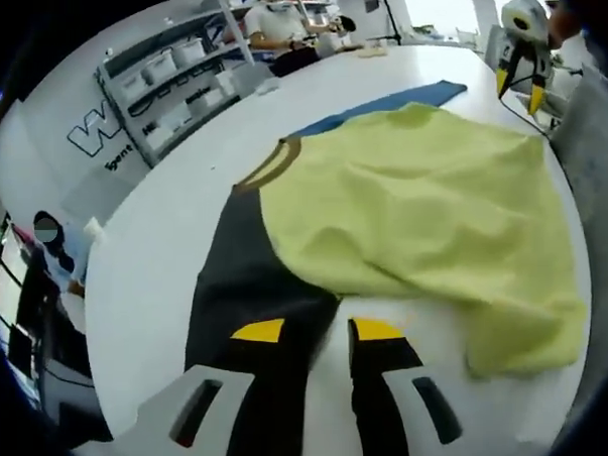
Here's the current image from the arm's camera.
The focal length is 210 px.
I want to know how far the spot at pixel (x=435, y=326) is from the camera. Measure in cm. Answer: 10.8cm
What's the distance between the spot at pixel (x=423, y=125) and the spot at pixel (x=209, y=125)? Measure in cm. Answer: 84.3cm
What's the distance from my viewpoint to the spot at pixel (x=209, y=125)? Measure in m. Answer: 0.784m
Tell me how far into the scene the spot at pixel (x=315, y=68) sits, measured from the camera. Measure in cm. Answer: 100.9cm
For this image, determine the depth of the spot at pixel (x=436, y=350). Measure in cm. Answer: 9.8cm
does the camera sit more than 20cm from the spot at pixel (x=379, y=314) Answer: no
